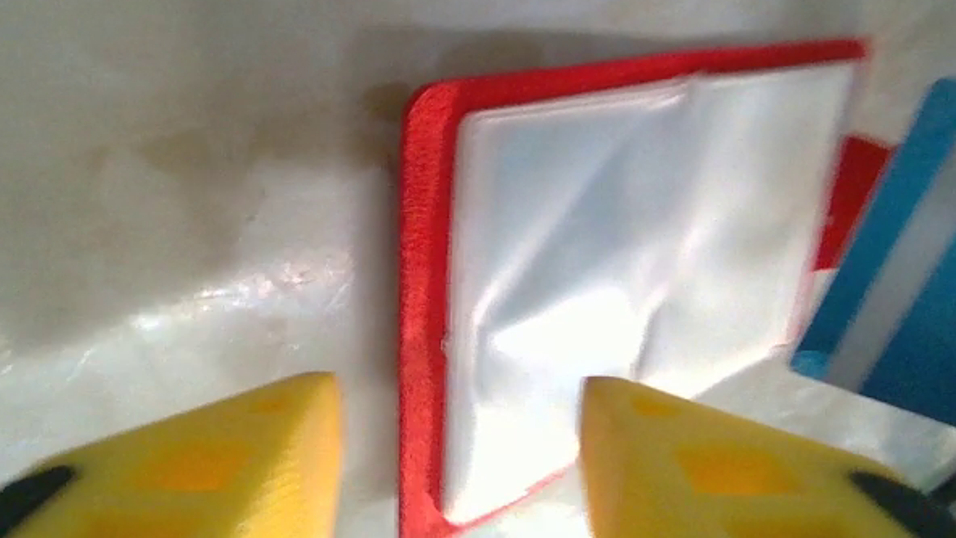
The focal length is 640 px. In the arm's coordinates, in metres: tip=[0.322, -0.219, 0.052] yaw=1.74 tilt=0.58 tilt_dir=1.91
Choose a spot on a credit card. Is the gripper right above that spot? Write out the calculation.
Credit card: at (885, 202)
Spot straight below the gripper: (352, 292)
Gap right in the image ~ 0.115 m
Gap up in the image ~ 0.008 m
Image right, in the arm's axes = (cos(yaw), sin(yaw)) = (cos(1.74), sin(1.74)) = (-0.168, 0.986)
Image up, in the arm's axes = (-sin(yaw), cos(yaw)) = (-0.986, -0.168)
Move = gap right * image right + gap up * image up = 0.115 * (-0.168, 0.986) + 0.008 * (-0.986, -0.168) = (-0.027, 0.112) m
Target = tip + move = (0.322, -0.219) + (-0.027, 0.112) = (0.295, -0.107) m
Length of the move = sqrt((-0.027)**2 + 0.112**2) = 0.115 m
Lined up (within 0.02 m)? 0.115 >= 0.02, so no
